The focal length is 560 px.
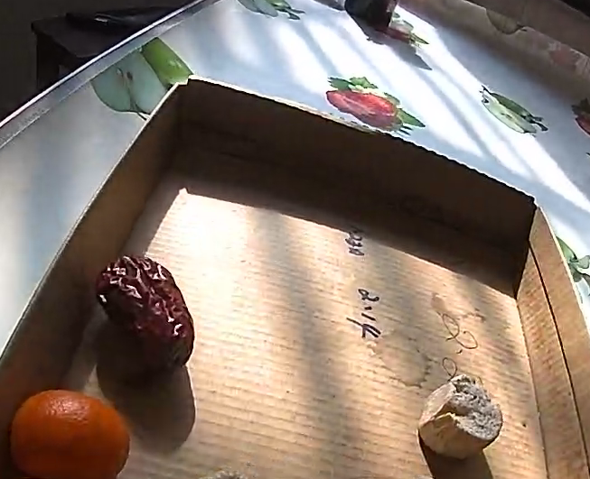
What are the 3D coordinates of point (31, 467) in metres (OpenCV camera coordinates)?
(-0.067, 0.056, 0.121)

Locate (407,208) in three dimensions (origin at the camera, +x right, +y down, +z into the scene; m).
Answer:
(0.061, -0.018, 0.297)

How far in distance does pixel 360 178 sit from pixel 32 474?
0.713 ft

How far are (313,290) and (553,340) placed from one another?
0.116m

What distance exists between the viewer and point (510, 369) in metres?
0.236

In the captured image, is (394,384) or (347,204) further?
(347,204)

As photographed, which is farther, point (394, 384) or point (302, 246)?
point (302, 246)

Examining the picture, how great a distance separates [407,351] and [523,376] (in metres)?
0.064

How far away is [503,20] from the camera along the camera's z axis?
0.636m

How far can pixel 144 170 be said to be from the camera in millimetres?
235

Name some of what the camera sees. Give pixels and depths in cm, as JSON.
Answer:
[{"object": "cardboard box", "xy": [568, 340], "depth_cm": 22.8}, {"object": "red date", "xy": [145, 311], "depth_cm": 16.9}]

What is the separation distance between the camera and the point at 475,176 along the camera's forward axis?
0.288 meters

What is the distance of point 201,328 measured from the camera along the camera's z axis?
19.9 cm

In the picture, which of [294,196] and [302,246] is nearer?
[302,246]

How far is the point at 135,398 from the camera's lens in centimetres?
17.0

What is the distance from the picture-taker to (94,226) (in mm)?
188

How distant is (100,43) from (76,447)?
3.467ft

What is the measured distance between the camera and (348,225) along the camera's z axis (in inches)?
10.78
